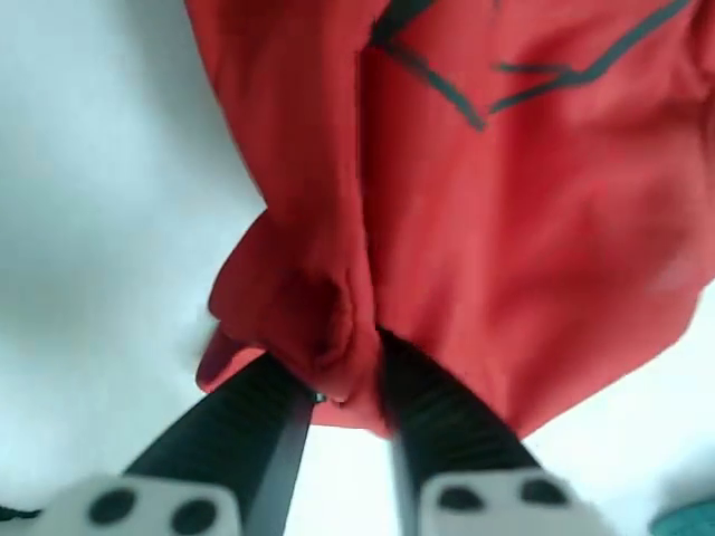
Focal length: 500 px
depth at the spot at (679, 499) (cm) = 18.8
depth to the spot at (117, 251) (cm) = 14.5
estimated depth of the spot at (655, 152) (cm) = 13.6
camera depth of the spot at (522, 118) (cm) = 13.4
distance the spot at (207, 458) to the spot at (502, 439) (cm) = 5.2
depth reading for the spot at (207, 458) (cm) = 8.5
